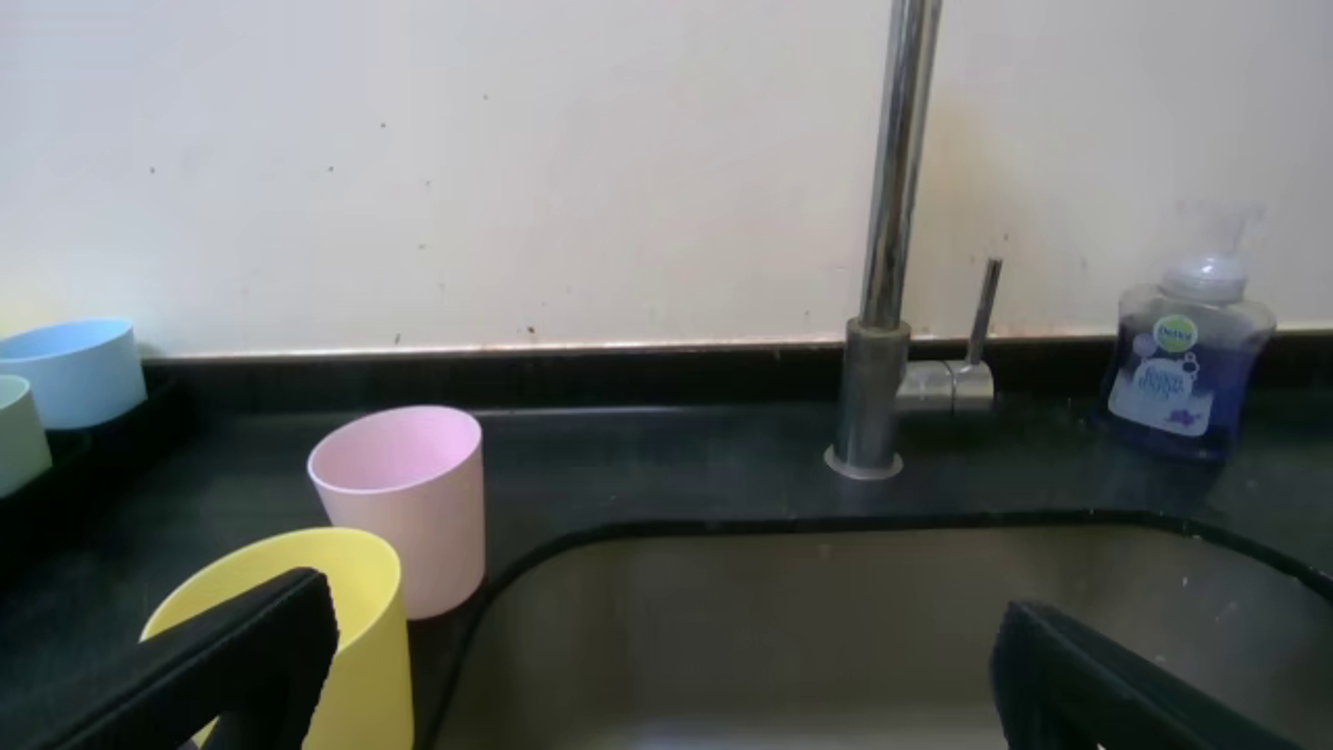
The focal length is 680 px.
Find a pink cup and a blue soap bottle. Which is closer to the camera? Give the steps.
Pink cup: pixel (396, 465), depth ≈ 34.6 cm
Blue soap bottle: pixel (1196, 332), depth ≈ 42.0 cm
Compare the depths: 34.6 < 42.0
Closer: pink cup
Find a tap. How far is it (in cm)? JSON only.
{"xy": [890, 386], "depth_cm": 39.2}
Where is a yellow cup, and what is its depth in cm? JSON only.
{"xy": [363, 715], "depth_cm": 20.8}
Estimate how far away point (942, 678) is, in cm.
32.7
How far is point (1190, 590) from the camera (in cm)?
35.5
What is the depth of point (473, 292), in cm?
48.0
